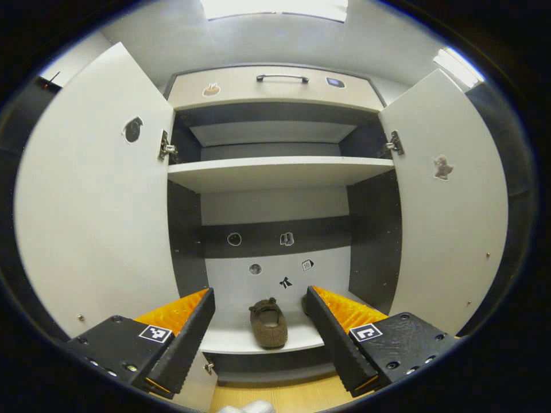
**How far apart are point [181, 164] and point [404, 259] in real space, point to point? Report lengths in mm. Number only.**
526

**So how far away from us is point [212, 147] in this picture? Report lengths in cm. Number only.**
57.2

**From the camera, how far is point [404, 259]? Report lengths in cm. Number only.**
32.8

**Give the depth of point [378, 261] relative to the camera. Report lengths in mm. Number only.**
445

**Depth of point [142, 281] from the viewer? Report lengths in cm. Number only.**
18.4

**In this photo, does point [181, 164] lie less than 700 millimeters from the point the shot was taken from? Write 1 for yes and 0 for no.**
1

